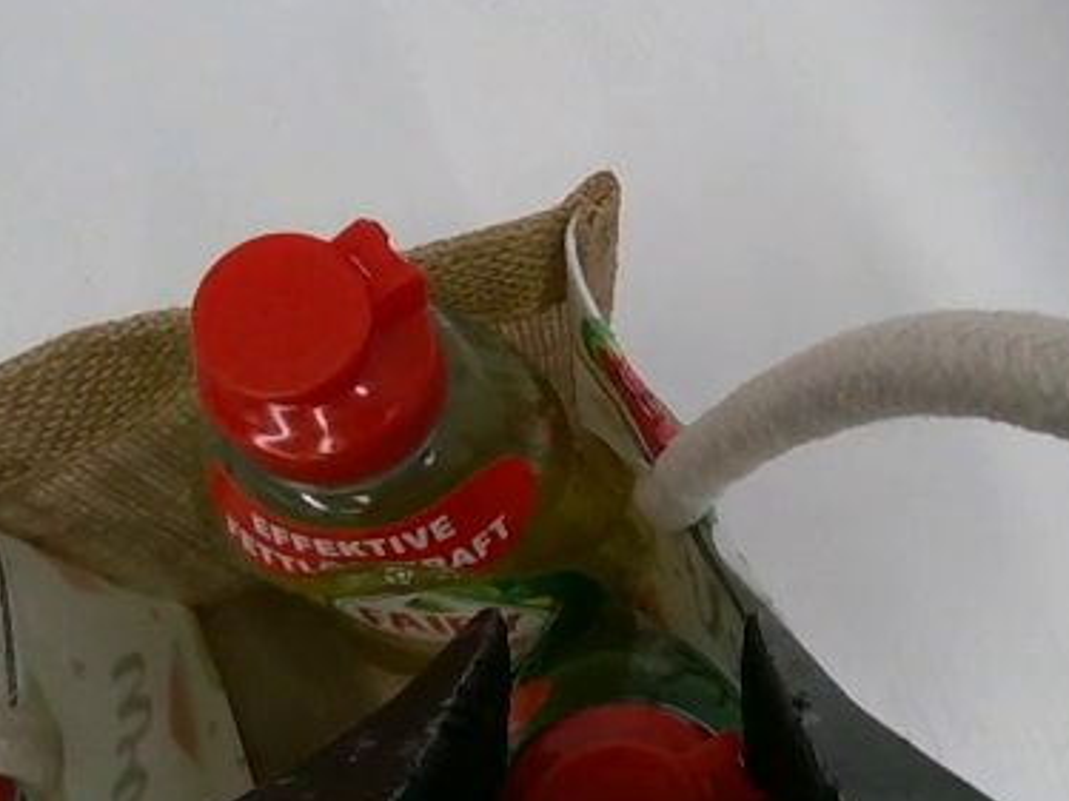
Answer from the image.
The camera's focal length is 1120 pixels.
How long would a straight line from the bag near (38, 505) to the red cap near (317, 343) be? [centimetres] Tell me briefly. Approximately 10.9 cm.
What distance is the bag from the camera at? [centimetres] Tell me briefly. About 20.3 cm.
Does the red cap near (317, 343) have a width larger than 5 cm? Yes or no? No.
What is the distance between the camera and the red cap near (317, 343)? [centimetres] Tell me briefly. Approximately 12.7 cm.
